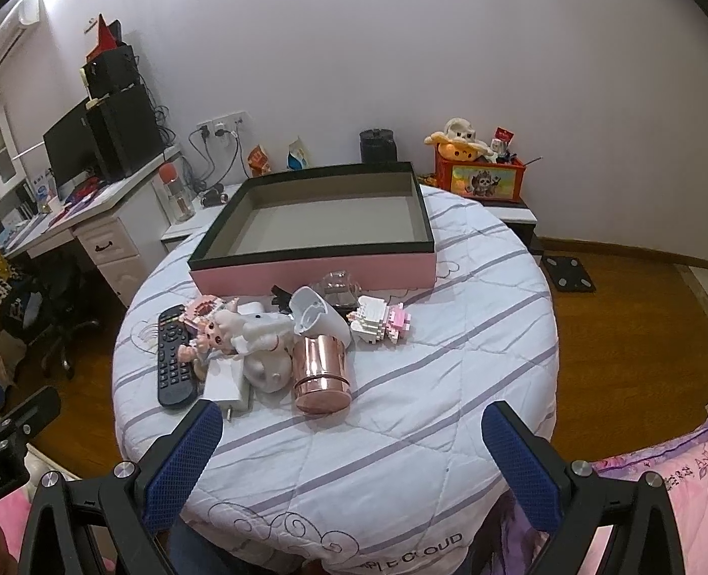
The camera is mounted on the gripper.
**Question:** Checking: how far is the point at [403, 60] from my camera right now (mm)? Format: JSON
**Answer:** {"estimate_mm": 949}

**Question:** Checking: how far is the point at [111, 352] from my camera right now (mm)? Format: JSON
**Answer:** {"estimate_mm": 1251}

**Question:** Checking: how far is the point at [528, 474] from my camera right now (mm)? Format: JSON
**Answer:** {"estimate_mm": 66}

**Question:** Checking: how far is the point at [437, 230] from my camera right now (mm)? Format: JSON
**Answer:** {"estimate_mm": 408}

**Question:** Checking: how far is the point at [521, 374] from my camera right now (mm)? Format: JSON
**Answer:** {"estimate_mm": 240}

